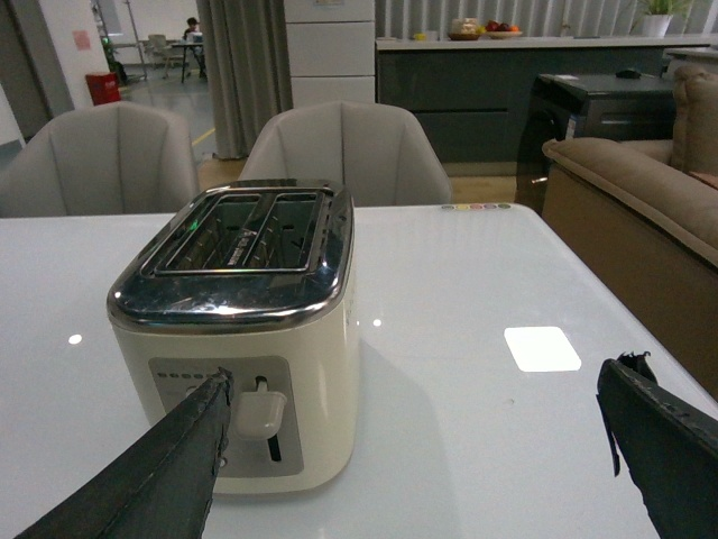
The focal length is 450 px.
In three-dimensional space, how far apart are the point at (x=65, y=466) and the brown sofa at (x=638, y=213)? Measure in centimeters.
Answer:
About 133.1 centimeters.
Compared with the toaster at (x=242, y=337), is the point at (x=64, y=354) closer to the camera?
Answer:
Nope.
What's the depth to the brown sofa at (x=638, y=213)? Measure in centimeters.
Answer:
About 119.1 centimeters.
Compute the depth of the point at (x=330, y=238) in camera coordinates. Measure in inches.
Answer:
About 13.0 inches.
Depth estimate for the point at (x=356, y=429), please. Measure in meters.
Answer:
About 0.414 meters.
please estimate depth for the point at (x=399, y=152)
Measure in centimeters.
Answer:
About 101.1 centimeters.
